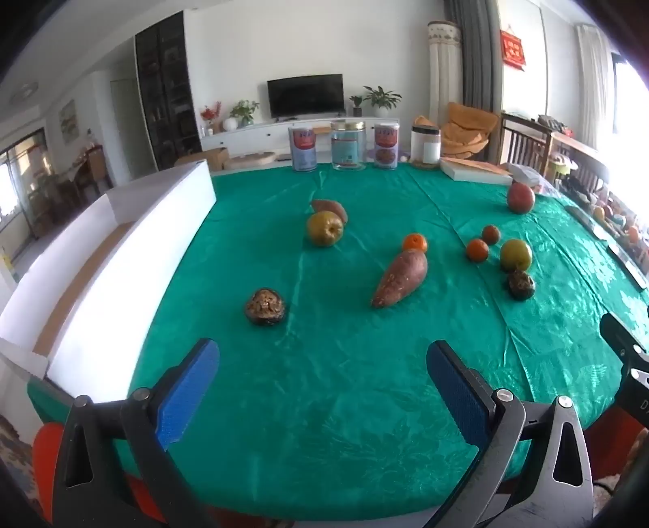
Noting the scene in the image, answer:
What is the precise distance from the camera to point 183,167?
16.40 inches

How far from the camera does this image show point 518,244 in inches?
9.88

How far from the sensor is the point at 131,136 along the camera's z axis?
2745 mm

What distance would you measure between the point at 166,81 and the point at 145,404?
346.8cm

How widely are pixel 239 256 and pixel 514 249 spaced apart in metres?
0.373

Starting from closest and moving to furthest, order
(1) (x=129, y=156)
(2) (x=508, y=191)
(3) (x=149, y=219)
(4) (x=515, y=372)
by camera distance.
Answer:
(4) (x=515, y=372) < (3) (x=149, y=219) < (2) (x=508, y=191) < (1) (x=129, y=156)

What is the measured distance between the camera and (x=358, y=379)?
191mm

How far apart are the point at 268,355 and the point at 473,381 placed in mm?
180

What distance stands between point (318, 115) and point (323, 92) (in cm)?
28.7

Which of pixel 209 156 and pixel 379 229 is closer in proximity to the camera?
pixel 379 229

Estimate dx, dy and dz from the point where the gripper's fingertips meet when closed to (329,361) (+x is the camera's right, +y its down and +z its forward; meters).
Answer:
(0.007, 0.045, 0.076)

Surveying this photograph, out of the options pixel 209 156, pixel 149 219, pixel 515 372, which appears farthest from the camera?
pixel 209 156

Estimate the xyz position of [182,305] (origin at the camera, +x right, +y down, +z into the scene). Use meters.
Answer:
(-0.168, 0.044, 0.267)

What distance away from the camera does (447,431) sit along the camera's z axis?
0.145m

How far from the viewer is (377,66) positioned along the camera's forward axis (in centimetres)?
208.5

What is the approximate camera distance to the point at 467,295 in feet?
0.819

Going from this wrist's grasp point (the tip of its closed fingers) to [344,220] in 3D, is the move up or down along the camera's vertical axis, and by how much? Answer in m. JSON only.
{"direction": "up", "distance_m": 0.103}

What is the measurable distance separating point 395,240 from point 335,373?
0.697ft

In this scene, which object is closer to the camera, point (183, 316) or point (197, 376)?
point (197, 376)

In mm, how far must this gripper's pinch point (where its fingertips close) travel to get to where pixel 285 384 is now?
91

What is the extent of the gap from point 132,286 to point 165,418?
222 millimetres

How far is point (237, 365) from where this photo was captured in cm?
20.6

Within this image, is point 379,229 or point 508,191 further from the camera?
point 508,191

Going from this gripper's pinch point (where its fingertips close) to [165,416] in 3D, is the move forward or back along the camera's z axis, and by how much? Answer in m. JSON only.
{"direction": "back", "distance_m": 0.073}

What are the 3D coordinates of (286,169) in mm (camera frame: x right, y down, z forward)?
(-91, -260, 620)

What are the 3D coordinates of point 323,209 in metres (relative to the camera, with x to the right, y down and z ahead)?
(0.003, -0.087, 0.360)

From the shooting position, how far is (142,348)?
216 mm
